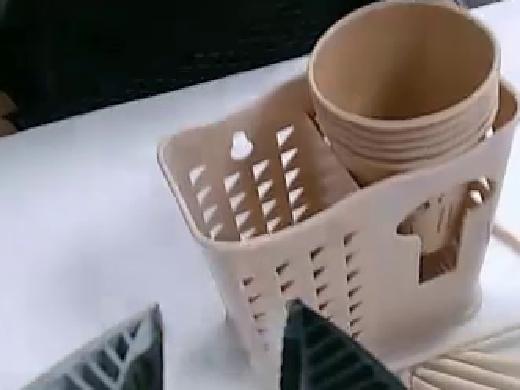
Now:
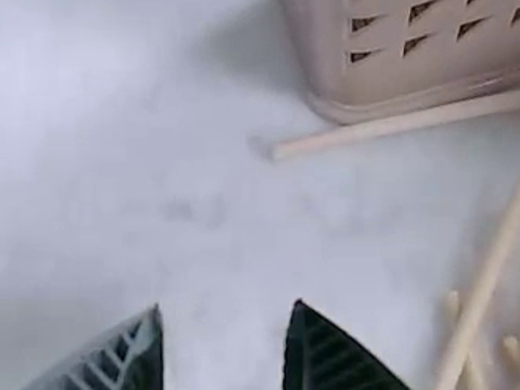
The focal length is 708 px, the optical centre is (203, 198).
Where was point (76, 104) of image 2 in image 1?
out of view
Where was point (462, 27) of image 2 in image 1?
hidden
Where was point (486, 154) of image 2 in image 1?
out of view
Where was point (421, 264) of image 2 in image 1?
out of view
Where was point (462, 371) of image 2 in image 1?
out of view
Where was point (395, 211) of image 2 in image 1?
out of view
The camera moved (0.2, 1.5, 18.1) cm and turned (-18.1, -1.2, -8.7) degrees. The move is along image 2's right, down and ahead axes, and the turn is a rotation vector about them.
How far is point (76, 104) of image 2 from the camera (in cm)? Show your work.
Same point in image 1: out of view, so can't triangulate
Depth ≈ 24.5 cm
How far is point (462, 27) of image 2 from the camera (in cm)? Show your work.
Same point in image 1: hidden, so can't triangulate
Depth ≈ 19.5 cm
